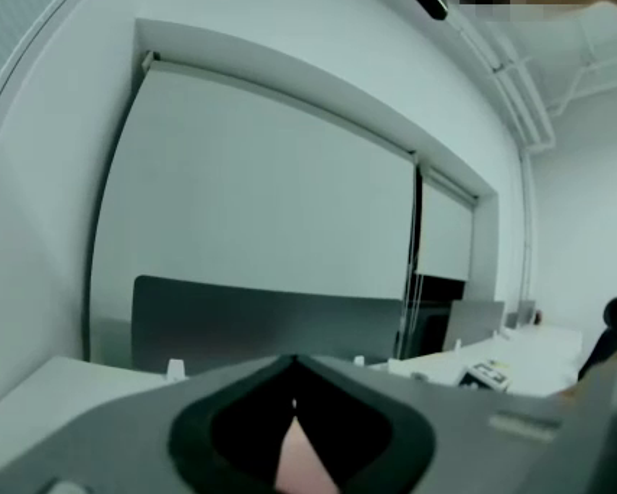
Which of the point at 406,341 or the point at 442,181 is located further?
the point at 442,181

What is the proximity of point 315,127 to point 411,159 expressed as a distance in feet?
2.000

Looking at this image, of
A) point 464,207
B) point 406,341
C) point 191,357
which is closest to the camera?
point 191,357

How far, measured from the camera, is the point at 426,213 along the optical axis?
4.099ft

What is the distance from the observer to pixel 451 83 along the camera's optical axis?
46.81 inches

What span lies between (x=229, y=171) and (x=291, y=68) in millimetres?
473

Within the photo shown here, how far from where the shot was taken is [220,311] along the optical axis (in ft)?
1.577

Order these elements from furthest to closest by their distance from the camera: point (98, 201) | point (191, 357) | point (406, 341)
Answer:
point (406, 341), point (98, 201), point (191, 357)

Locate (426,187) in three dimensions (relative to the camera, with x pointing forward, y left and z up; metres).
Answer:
(1.261, -0.735, 0.367)

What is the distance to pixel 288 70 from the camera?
705 mm

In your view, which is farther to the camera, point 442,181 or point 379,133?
point 442,181

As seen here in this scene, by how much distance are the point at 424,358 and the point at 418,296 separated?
44.5 centimetres

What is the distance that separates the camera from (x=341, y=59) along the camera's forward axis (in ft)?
2.426

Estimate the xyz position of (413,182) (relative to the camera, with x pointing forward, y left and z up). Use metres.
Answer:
(1.140, -0.586, 0.353)

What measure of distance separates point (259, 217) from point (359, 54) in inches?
34.00

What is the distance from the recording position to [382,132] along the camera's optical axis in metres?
1.024

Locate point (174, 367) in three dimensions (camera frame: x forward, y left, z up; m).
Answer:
(0.425, 0.318, -0.295)

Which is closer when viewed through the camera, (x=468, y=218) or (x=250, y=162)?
(x=250, y=162)

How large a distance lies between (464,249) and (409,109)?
3.651ft

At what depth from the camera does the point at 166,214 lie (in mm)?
601

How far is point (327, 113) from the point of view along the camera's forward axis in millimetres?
893

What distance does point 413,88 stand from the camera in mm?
947

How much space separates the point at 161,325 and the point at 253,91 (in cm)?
87.6
